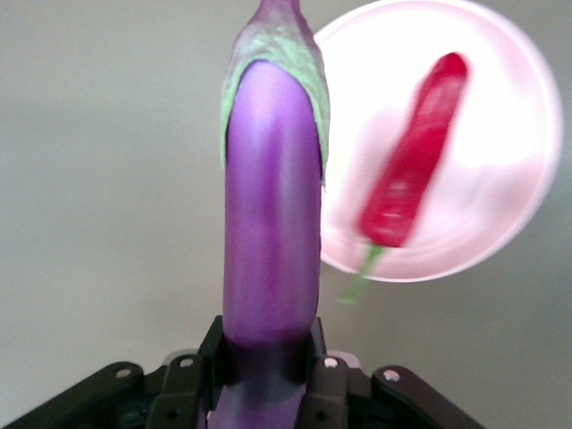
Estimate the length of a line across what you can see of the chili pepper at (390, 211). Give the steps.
Real size ≈ 20.4 cm
Edges: (352, 302), (458, 54)
Size in pixels = sqrt((458 - 352)^2 + (302 - 54)^2) = 270 px
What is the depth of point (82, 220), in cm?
32.1
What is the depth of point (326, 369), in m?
0.113
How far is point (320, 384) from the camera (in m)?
0.103
